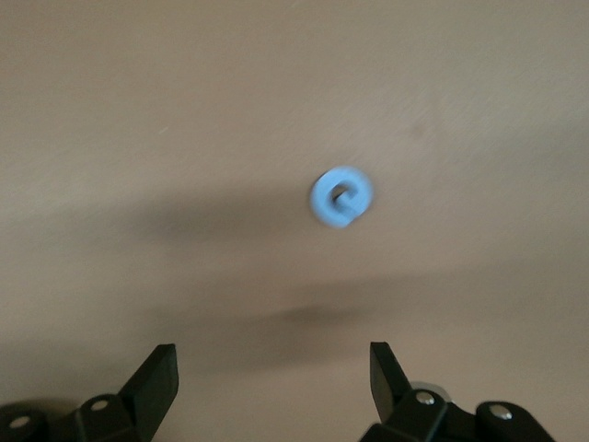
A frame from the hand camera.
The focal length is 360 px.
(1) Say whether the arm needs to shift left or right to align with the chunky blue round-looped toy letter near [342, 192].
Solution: Hmm, right.
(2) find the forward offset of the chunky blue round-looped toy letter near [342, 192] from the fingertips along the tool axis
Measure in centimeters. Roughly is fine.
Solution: 5 centimeters more.
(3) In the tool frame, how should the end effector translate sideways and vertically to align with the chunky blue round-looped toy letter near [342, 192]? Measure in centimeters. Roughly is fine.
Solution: Shift 4 centimeters right and 7 centimeters up.
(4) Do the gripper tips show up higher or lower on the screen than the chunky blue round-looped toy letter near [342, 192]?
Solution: In the image, the gripper tips appear lower than the chunky blue round-looped toy letter near [342, 192].
